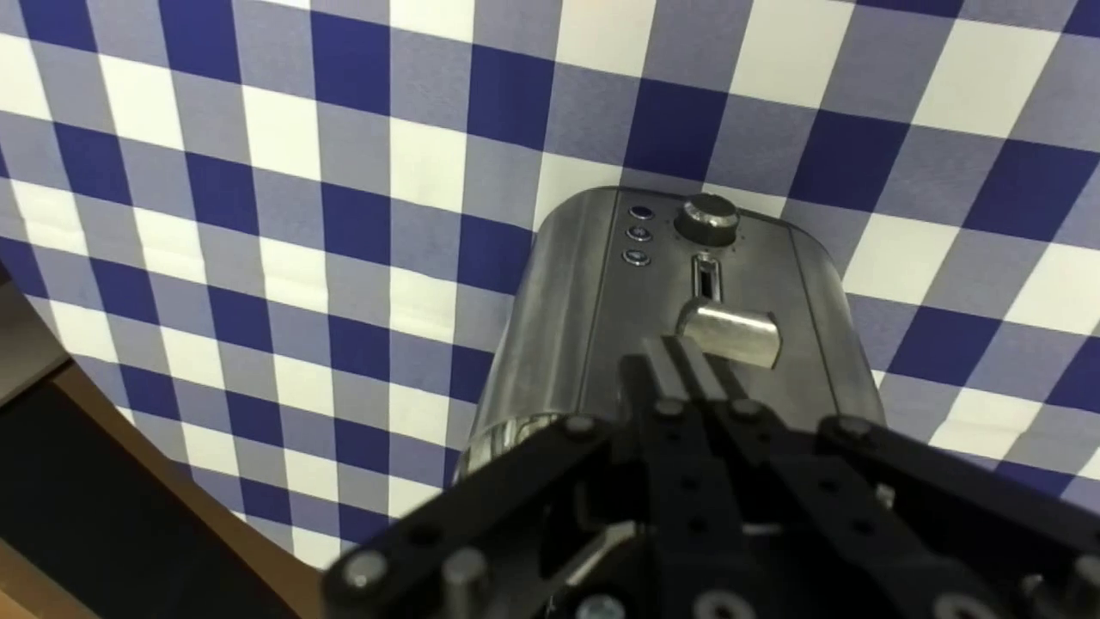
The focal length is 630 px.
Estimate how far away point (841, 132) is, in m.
0.289
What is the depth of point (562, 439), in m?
0.115
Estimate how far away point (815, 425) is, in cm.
18.7
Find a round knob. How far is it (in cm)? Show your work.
Position in the image: (709, 220)
Opposite edges: (678, 212), (737, 226)
Size in pixels = sqrt((737 - 678)^2 + (226 - 212)^2) = 61 px
Physical size: about 2.5 cm
Depth = focal length * physical size / size in pixels = 630 * 2.5 / 61 = 25.8 cm
